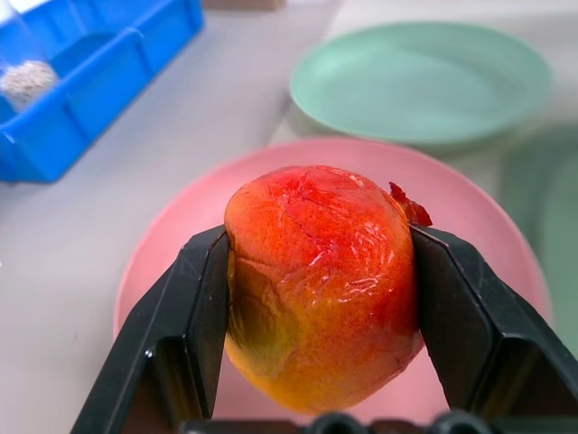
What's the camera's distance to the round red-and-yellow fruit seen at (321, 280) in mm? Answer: 79 mm.
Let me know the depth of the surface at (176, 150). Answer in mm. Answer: 311 mm.
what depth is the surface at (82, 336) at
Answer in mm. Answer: 196 mm.
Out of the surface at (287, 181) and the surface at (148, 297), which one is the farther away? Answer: The surface at (287, 181).
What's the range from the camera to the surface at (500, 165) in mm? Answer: 224 mm.
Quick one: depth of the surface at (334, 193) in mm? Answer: 93 mm.
